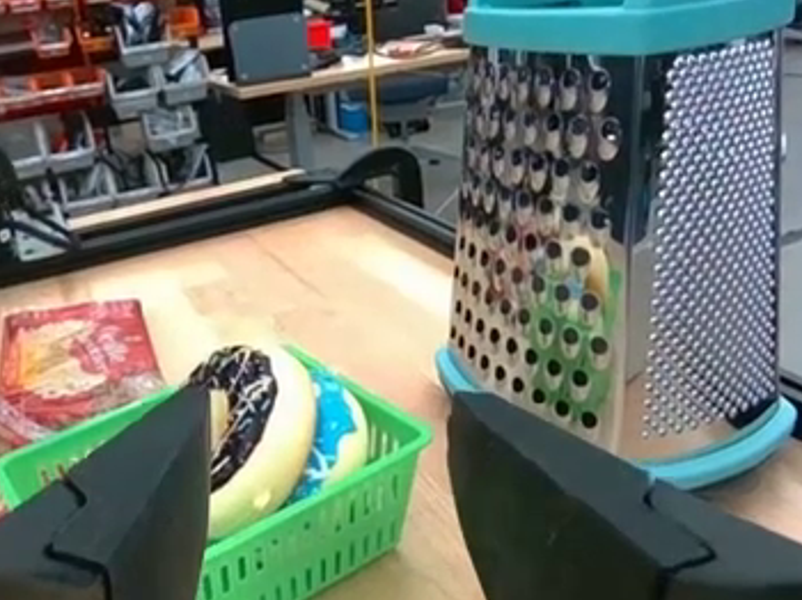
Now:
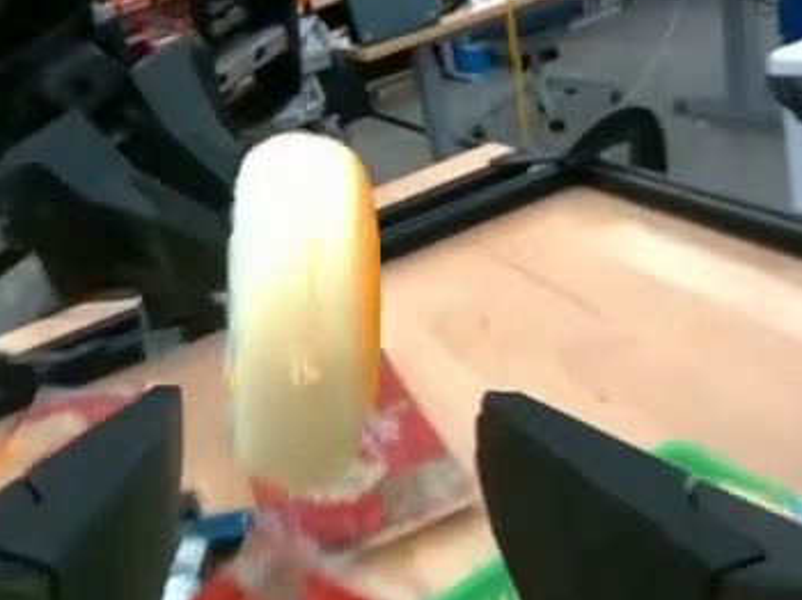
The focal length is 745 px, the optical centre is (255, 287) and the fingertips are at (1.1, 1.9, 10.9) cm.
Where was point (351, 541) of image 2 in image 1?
[61, 422]
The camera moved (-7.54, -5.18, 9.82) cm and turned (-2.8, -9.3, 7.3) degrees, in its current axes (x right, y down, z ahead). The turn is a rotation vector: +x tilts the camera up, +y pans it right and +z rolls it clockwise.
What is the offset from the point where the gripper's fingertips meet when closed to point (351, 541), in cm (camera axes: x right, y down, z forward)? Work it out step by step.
Match in image 1: (61, 422)
Lens distortion: small
With the camera's turn undone = (61, 422) rotated by (2.8, 9.3, -7.3) degrees = (202, 397)
Parallax in x = 202 - 351 = -149 px
Pixels from centre = 202 - 255 = -53 px
Depth = (focal length · move right - pixels from centre · move ahead) / parallax = (745 · (-7.54) - (-53) · 9.82) / (-149) = (-5617.3 - (-520.46)) / (-149) = -5096.84 / (-149) = 34.2 cm
Right of the camera = (x - centre x) · depth / focal length = (351 - 255) · 34.2 / 745 = 4.4 cm
Down from the camera = (y - centre y) · depth / focal length = (541 - 287) · 34.2 / 745 = 11.7 cm
Offset = (right, down, depth) - fingertips = (4.4, 11.7, 34.2) - (1.1, 1.9, 10.9) = (3.3, 9.8, 23.3) cm
Between the fingers? no
